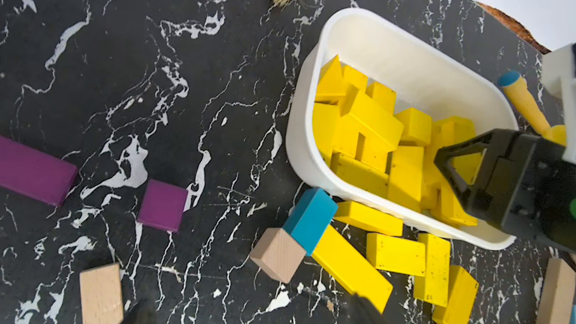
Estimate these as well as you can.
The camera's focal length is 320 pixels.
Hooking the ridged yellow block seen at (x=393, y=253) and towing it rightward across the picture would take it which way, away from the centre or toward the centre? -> away from the centre
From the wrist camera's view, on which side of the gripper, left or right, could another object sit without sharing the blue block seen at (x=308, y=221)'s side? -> left
